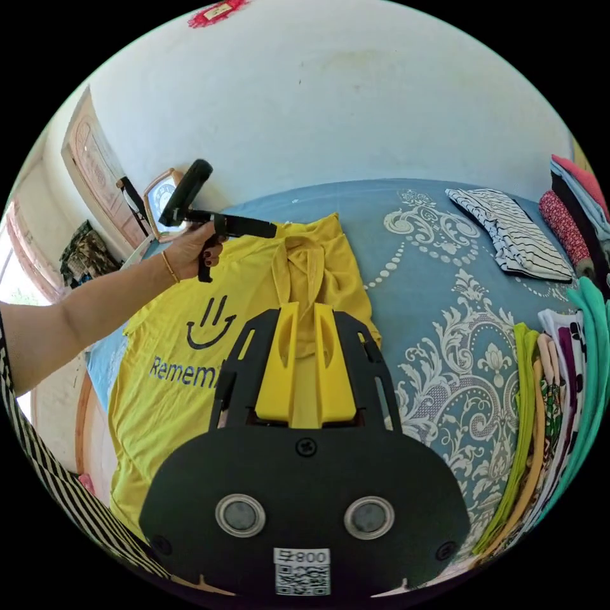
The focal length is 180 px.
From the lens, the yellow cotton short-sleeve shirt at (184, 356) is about 317mm away.
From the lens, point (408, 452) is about 40mm away.
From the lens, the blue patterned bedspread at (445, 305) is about 231mm away.
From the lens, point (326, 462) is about 40mm away.
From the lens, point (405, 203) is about 414mm away.
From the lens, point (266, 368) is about 74mm away.
